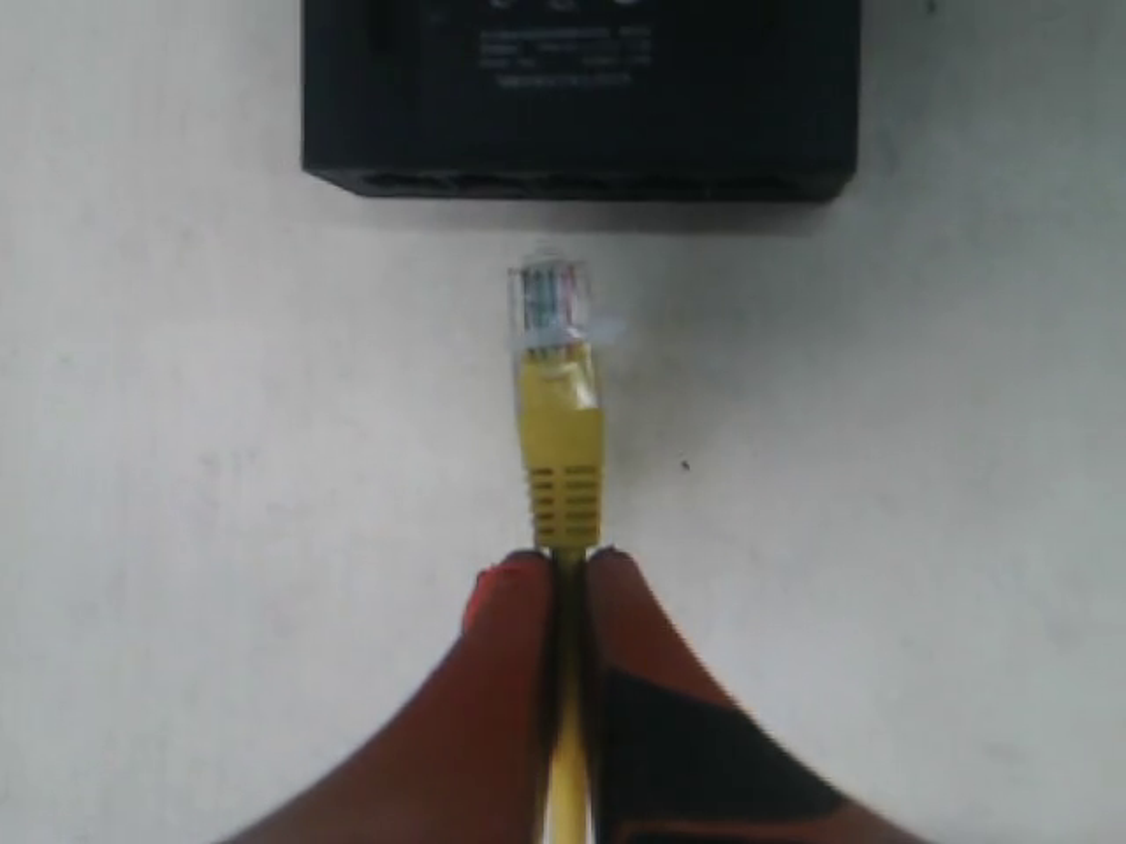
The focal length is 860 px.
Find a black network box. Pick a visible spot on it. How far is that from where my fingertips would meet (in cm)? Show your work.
Where the fingertips would meet: pixel (572, 613), depth: about 12.0 cm
Black network box: pixel (690, 101), depth: about 12.0 cm
Ahead = object depth - fingertip depth = 12.0 - 12.0 = 0.0 cm
Right of the fingertips: about 1.6 cm
Down from the fingertips: about -7.1 cm
Total distance = sqrt(ahead^2 + right^2 + down^2) = sqrt(0.0^2 + 1.6^2 + (-7.1)^2) = 7.3 cm
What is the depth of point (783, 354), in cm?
14.2
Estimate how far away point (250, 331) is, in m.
0.16
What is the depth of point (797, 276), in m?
0.14
